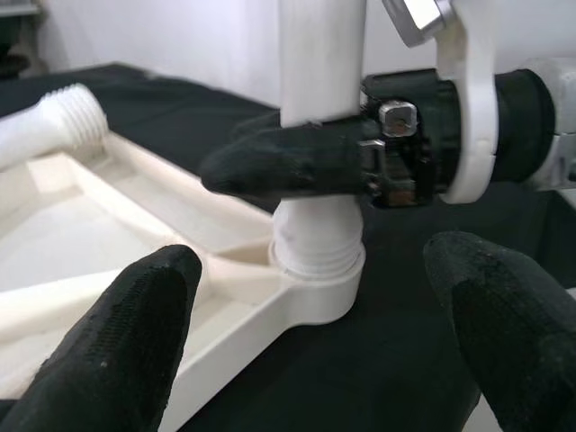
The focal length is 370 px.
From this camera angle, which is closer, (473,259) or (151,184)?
(473,259)

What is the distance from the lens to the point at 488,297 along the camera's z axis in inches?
2.81

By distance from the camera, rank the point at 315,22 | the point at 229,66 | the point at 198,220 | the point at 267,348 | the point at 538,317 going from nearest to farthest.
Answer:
1. the point at 538,317
2. the point at 315,22
3. the point at 267,348
4. the point at 198,220
5. the point at 229,66

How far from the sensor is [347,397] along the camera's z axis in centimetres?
20.0

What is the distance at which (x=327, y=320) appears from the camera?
0.229m

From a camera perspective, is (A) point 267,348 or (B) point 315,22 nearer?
(B) point 315,22

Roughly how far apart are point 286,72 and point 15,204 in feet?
0.996

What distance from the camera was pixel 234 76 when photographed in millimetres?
619

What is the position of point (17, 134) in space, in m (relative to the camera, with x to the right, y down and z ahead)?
(-0.230, -0.068, 0.306)

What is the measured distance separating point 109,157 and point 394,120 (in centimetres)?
36.0

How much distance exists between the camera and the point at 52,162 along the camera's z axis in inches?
13.27

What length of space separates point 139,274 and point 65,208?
1.034 feet

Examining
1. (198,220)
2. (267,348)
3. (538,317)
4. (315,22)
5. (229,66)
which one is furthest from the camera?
(229,66)

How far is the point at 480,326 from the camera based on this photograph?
7.5 cm

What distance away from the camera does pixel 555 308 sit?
0.063 meters

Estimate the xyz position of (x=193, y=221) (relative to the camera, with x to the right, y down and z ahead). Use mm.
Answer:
(-86, 5, 321)

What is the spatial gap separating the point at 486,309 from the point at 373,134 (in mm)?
87

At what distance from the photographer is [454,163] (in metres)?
0.147

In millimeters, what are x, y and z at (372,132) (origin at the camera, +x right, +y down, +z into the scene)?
(31, -32, 143)

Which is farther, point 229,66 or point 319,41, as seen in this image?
point 229,66

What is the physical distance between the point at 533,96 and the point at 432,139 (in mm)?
46

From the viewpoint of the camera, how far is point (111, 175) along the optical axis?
1.271 feet

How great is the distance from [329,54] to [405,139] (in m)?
0.044
